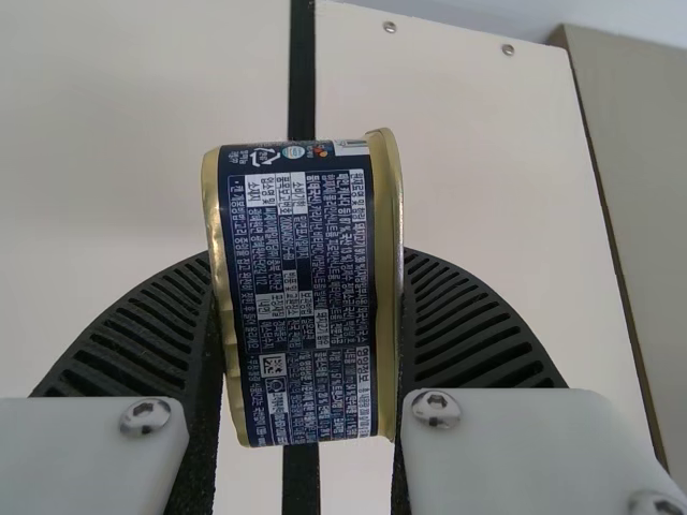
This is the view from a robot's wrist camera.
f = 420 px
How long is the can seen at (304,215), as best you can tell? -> In the real world, the longest dimension of the can seen at (304,215) is about 76 millimetres.
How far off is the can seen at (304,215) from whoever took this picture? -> The distance from the camera to the can seen at (304,215) is 96 millimetres.
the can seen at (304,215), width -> To grasp the can seen at (304,215), the gripper must open about 43 millimetres.
